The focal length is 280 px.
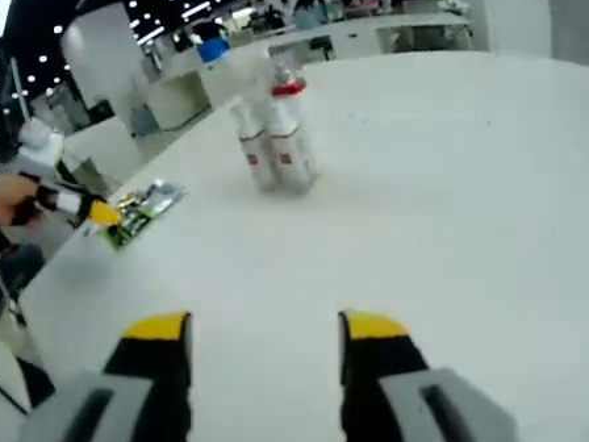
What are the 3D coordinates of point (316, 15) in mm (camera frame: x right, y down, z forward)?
(348, -2571, 2772)

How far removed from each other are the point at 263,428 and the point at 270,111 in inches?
12.08

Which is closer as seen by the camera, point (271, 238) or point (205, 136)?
point (271, 238)

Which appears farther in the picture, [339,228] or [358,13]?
[358,13]

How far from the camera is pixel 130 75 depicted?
3499 mm

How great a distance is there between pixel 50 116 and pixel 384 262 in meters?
5.767

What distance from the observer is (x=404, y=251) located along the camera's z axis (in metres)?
0.239

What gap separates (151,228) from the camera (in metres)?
0.379

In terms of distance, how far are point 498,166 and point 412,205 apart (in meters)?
0.143

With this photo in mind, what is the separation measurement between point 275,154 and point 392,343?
26.7 centimetres

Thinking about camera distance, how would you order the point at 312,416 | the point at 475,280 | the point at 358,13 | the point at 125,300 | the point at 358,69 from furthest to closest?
1. the point at 358,13
2. the point at 358,69
3. the point at 125,300
4. the point at 475,280
5. the point at 312,416

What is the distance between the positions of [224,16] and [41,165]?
6.070m

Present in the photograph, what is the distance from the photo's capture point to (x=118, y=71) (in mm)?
3306

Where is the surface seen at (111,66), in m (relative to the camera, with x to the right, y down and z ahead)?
(-2.902, -2.426, 3.164)

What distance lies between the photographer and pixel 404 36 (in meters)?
2.455

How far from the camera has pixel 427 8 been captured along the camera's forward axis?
224.1cm

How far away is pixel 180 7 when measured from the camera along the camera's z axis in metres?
4.018

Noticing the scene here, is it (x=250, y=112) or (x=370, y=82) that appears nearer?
(x=250, y=112)

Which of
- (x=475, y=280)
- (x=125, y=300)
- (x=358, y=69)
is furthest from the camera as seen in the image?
(x=358, y=69)

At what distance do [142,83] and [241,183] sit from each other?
430.1 cm

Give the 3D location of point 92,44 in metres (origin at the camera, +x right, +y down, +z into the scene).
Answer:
(-3.137, -2.730, 2.780)

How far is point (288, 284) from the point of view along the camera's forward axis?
249 millimetres

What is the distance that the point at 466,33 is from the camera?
154.6cm
